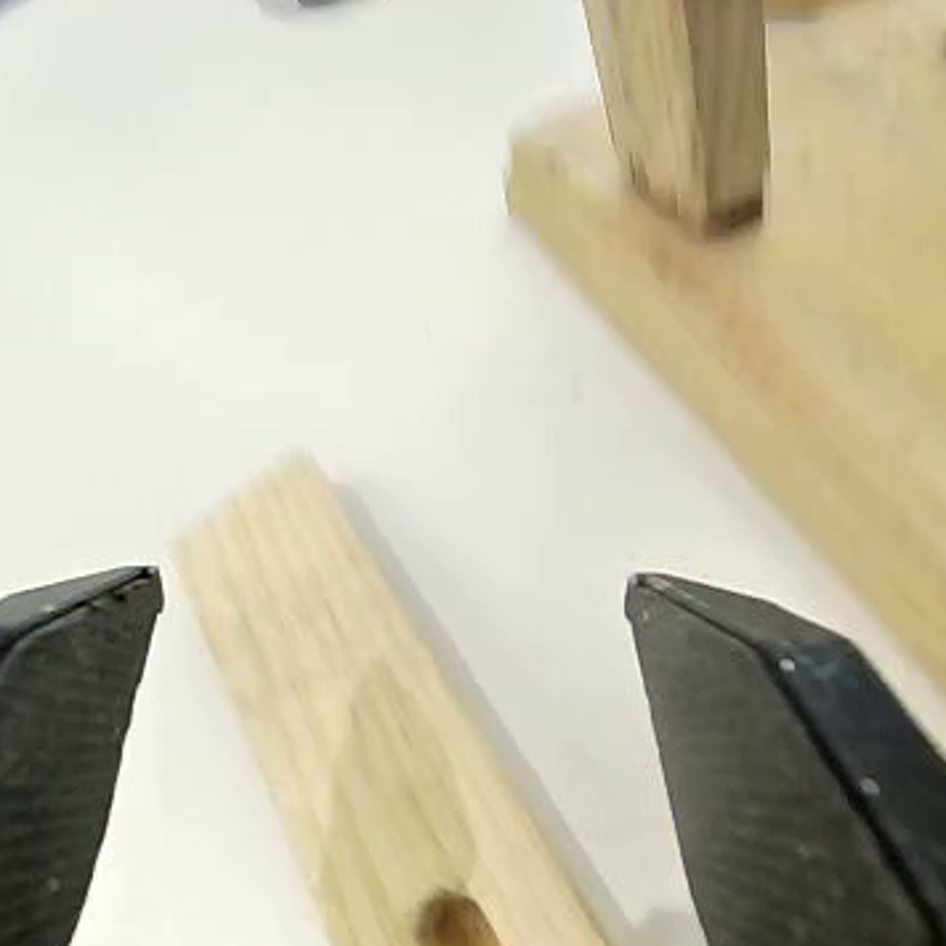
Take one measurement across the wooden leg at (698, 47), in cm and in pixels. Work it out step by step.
True size ≈ 3.6 cm
Opposite edges: (596, 54), (763, 44)
Apparent size = √((763 − 596)² + (54 − 44)²) = 167 px
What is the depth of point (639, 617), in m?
0.098
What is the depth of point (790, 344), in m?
0.165
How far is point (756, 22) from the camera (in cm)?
15.4
